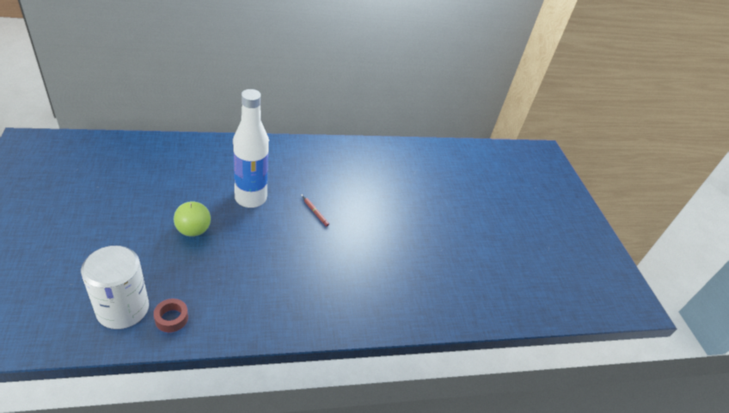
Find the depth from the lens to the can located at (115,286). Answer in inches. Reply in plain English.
Looks like 28.5 inches.

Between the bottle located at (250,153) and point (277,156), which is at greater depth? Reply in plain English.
Looks like point (277,156).

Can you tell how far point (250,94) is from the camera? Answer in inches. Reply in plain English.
34.3 inches or so.

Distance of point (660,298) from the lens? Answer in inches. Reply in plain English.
About 83.0 inches.

